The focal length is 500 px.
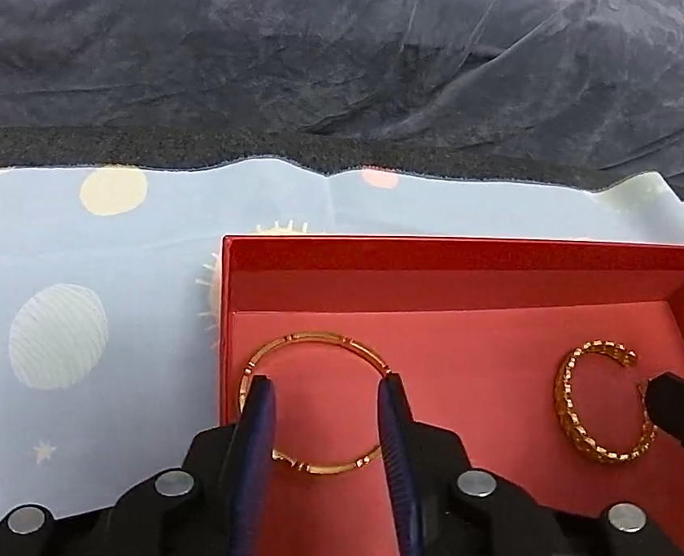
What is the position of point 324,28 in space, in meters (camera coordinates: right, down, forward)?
(-0.021, -0.314, 0.578)

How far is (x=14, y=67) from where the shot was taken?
1.734ft

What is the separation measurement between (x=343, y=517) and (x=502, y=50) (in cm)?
65.0

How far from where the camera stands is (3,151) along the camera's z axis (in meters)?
0.23

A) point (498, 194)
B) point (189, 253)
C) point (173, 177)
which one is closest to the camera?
point (189, 253)

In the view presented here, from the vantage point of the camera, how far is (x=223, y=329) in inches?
5.58

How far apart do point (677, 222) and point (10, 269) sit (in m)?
0.36

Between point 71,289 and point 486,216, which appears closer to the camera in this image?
point 71,289

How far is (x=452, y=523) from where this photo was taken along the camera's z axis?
3.02 inches

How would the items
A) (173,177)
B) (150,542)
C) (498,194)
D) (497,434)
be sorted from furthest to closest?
(498,194) → (173,177) → (497,434) → (150,542)

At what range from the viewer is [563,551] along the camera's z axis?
68 mm

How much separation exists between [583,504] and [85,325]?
0.709 feet

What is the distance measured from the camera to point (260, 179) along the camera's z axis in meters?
0.23

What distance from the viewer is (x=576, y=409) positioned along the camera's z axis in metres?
0.20

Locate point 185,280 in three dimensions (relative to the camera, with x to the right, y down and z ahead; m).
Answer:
(-0.065, 0.001, 0.202)

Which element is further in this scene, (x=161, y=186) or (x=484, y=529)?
(x=161, y=186)

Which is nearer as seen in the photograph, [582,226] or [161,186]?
[161,186]

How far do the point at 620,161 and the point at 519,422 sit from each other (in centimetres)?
78.8

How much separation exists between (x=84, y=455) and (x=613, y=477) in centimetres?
21.3

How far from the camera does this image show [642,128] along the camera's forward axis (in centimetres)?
73.4

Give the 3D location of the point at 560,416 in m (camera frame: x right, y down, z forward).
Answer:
(0.093, 0.059, 0.193)

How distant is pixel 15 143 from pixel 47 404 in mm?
157

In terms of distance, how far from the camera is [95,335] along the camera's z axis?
0.18 metres
